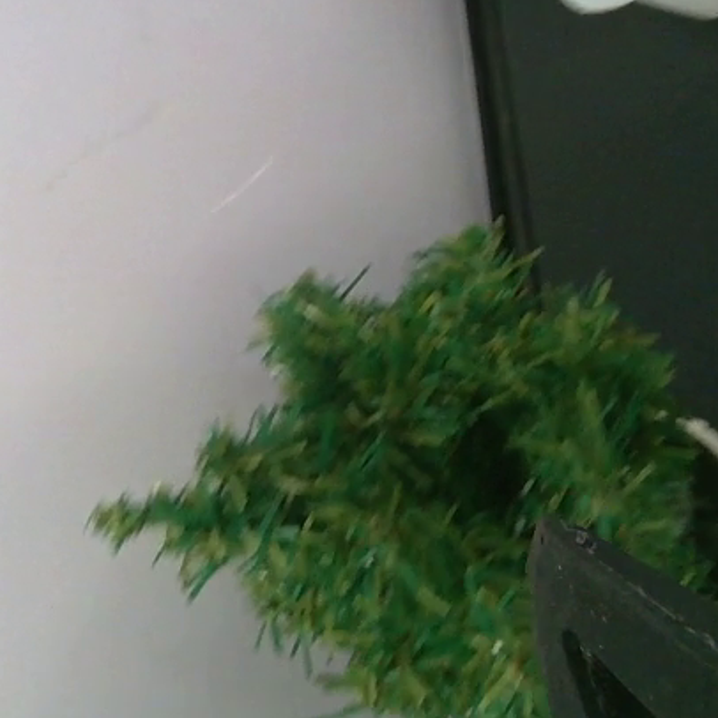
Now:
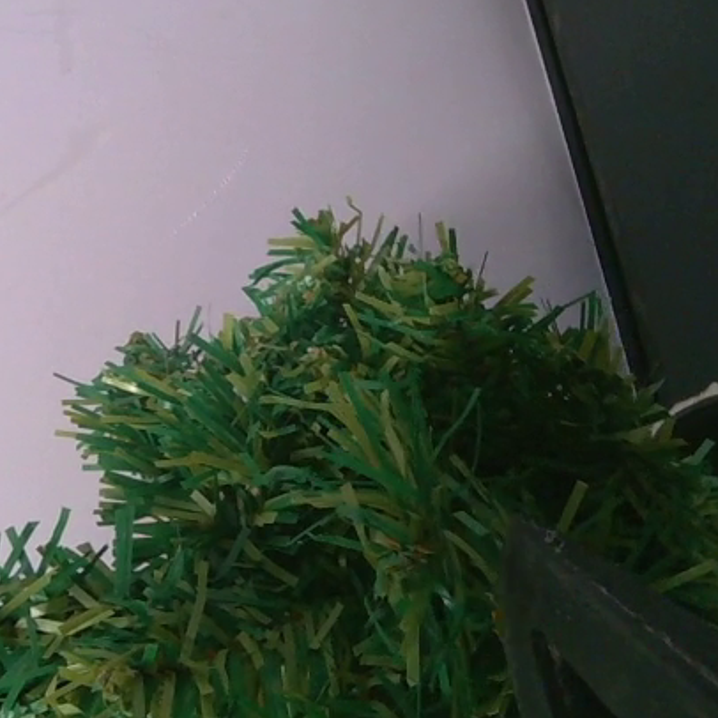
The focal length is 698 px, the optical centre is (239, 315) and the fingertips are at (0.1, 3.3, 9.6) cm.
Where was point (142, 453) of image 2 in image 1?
[317, 370]
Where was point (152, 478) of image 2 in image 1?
[325, 389]
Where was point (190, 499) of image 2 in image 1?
[345, 412]
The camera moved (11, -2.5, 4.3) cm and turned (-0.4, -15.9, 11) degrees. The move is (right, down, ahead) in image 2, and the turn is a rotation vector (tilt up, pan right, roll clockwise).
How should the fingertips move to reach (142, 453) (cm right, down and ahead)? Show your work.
Same point in image 1: (317, 370)
Lens distortion: small
Without the rotation = (317, 370) rotated by (0.4, 15.9, -11) degrees = (533, 332)
Parallax in x = 533 − 142 = 391 px
Pixels from centre = 533 − 239 = 294 px
Depth = (focal length × move right − pixels from centre × move ahead) ÷ parallax = (698 × 11 − 294 × 4.3) ÷ 391 = (7678 − 1264.2) ÷ 391 = 6413.8 ÷ 391 = 16.4 cm
Right of the camera = (x − centre x) × depth ÷ focal length = (142 − 239) × 16.4 ÷ 698 = -2.3 cm
Down from the camera = (y − centre y) × depth ÷ focal length = (453 − 315) × 16.4 ÷ 698 = 3.2 cm
Offset = (right, down, depth) − fingertips = (-2.3, 3.2, 16.4) − (0.1, 3.3, 9.6) = (-2.4, -0.1, 6.8) cm
Would the fingertips close on that exact spot? no
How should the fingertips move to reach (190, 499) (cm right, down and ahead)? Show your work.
Same point in image 1: (345, 412)
Lens distortion: small
Without the rotation = (345, 412) rotated by (0.4, 15.9, -11) degrees = (575, 372)
Parallax in x = 575 − 190 = 385 px
Pixels from centre = 575 − 239 = 336 px
Depth = (focal length × move right − pixels from centre × move ahead) ÷ parallax = (698 × 11 − 336 × 4.3) ÷ 385 = (7678 − 1444.8) ÷ 385 = 6233.2 ÷ 385 = 16.2 cm
Right of the camera = (x − centre x) × depth ÷ focal length = (190 − 239) × 16.2 ÷ 698 = -1.1 cm
Down from the camera = (y − centre y) × depth ÷ focal length = (499 − 315) × 16.2 ÷ 698 = 4.3 cm
Offset = (right, down, depth) − fingertips = (-1.1, 4.3, 16.2) − (0.1, 3.3, 9.6) = (-1.2, 1.0, 6.6) cm
Would the fingertips close on that exact spot? no
